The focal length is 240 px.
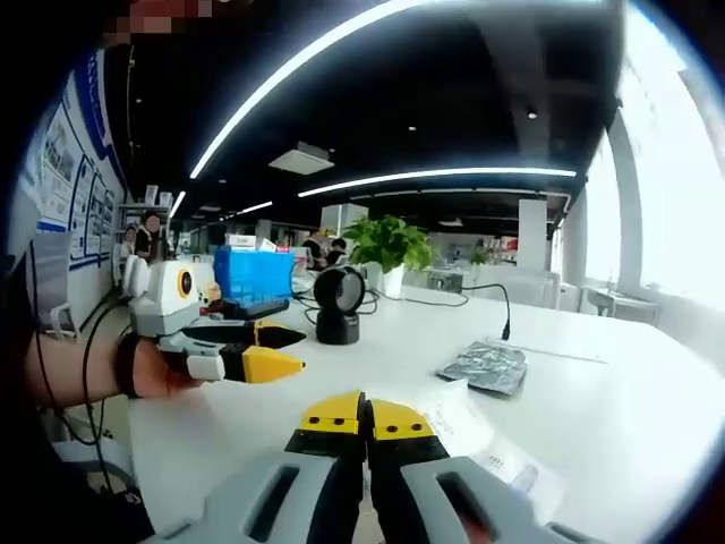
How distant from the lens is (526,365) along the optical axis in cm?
32.5

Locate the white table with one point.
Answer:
(634,397)

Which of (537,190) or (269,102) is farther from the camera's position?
(537,190)

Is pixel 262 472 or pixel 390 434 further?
pixel 390 434

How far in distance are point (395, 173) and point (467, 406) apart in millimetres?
4517

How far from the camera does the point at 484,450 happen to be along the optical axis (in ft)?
0.532

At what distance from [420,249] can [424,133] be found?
2.888 metres

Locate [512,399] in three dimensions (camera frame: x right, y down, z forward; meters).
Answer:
(0.171, 0.151, 0.242)

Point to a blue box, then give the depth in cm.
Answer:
(252, 275), 60.5 cm

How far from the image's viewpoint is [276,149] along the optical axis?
3522mm

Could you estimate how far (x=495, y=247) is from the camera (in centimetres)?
517.0

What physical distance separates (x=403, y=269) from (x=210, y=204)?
6.519 meters

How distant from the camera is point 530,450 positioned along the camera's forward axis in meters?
0.149

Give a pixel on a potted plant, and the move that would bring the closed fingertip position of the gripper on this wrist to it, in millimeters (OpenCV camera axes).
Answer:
(391, 244), offset (39, -185, 740)

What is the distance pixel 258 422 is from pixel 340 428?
173mm

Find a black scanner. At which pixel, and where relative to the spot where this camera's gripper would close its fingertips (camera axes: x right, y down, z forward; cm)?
[338,304], offset (-7.8, -1.4, 27.4)

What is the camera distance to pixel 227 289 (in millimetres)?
561

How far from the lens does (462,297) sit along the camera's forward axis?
0.967 m

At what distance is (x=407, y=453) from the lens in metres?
0.062

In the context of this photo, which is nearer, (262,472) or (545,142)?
(262,472)

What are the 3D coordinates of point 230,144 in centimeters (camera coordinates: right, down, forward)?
(-257.1, -236.9, 313.2)
